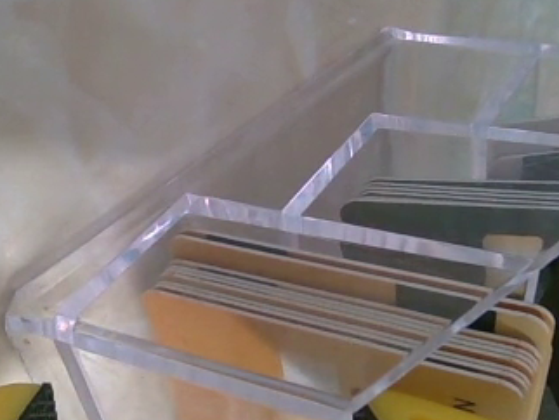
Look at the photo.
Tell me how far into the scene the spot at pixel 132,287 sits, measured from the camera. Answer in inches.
Approximately 4.2 inches.
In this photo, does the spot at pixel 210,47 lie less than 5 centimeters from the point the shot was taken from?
No
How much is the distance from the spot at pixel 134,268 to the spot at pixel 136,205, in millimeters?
Around 10 millimeters.
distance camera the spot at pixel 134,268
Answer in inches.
4.2 inches.
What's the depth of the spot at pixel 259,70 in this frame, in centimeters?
It's about 11.7 centimeters away.
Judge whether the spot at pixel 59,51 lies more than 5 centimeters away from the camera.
Yes
